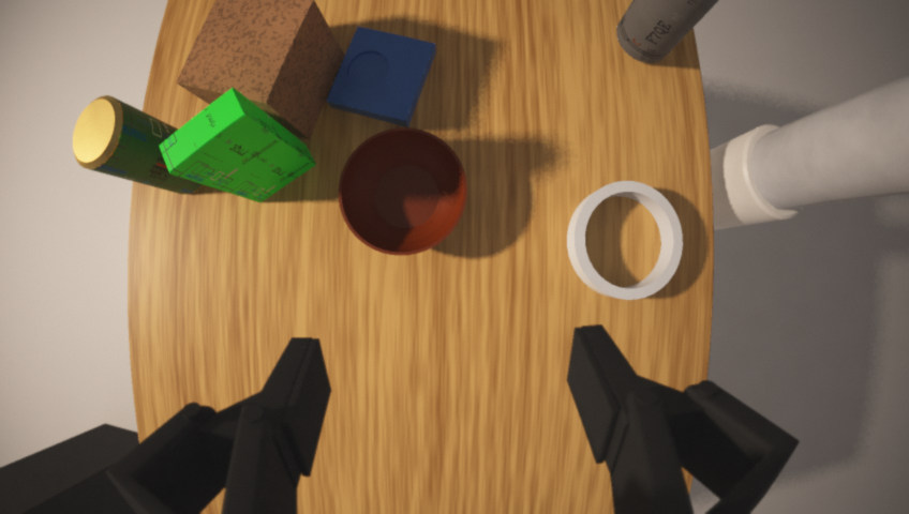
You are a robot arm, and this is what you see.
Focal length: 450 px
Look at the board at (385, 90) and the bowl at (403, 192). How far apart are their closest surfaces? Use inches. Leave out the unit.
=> 0.7
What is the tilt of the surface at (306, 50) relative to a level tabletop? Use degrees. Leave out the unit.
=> 90
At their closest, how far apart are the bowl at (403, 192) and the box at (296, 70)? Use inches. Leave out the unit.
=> 2.0
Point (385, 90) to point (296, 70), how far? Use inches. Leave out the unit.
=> 3.1
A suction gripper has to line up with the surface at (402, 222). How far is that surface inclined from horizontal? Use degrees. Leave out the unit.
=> 2
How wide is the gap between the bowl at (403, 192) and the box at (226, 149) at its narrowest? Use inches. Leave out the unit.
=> 1.4
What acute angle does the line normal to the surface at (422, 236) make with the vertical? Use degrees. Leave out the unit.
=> 50
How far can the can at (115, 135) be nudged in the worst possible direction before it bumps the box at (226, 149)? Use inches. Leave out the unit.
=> 1.7
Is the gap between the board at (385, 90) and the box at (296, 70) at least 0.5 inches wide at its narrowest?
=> No.
